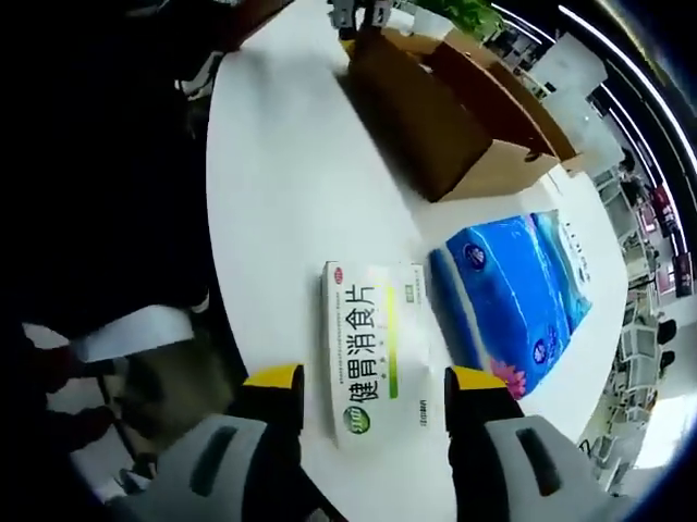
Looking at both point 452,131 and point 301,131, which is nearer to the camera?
point 452,131

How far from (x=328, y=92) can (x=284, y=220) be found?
0.202 meters

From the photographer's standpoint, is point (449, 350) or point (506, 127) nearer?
point (449, 350)

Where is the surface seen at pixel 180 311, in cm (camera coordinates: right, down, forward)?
(-25.2, 6.2, 23.5)

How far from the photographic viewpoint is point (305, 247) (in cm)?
16.8

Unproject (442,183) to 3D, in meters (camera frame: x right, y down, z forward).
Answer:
(0.071, -0.076, 0.191)

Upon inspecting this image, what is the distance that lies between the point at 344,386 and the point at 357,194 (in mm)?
153

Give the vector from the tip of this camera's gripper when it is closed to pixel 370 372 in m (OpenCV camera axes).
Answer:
(-0.007, 0.011, 0.005)

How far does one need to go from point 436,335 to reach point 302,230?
0.443 feet

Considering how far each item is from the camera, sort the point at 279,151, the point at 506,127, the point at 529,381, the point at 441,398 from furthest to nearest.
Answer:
the point at 506,127
the point at 279,151
the point at 441,398
the point at 529,381

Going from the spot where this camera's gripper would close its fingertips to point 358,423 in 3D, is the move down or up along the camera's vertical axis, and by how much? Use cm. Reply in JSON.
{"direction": "down", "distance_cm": 4.6}

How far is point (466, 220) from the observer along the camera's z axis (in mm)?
220

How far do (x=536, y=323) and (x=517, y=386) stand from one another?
0.048 m

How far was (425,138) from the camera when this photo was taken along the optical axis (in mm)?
192

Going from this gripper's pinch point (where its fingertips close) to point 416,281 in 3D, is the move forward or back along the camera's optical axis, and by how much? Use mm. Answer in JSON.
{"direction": "forward", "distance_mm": 27}

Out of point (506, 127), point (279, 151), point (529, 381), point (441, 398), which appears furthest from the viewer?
point (506, 127)

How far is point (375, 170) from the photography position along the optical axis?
0.681ft

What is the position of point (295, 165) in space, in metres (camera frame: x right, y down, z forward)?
(-0.062, -0.091, 0.187)

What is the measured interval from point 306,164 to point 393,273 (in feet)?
0.418

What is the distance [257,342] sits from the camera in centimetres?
13.9

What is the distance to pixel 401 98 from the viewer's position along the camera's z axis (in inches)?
7.77

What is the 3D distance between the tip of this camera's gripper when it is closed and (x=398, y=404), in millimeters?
38

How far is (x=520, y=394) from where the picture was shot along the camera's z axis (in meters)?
0.116

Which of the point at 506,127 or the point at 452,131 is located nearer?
the point at 452,131

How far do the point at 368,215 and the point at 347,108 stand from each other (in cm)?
15.8

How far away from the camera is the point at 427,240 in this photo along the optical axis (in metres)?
0.198

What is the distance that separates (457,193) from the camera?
203mm
